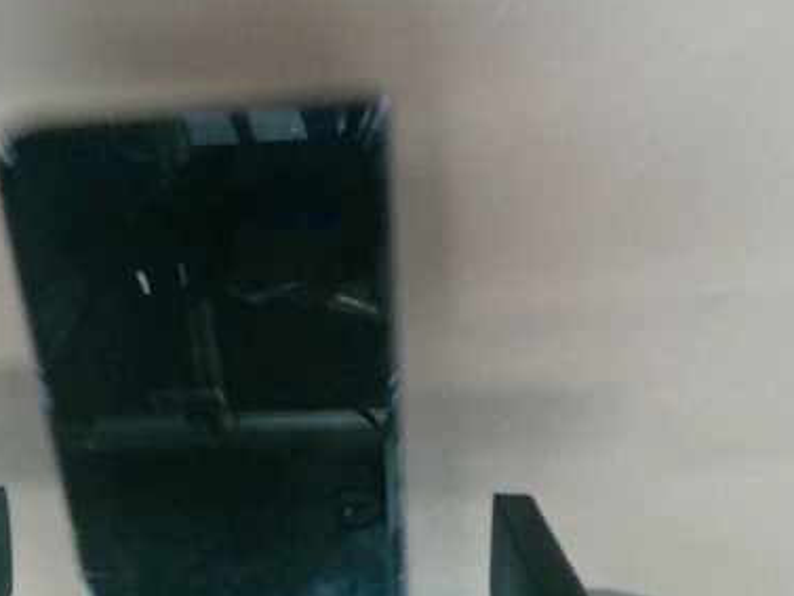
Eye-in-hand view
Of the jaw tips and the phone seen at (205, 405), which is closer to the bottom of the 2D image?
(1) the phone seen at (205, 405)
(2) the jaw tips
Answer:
(2) the jaw tips
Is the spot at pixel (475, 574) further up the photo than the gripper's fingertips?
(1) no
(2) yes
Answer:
(1) no
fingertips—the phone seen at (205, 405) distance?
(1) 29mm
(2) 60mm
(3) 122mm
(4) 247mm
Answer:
(1) 29mm
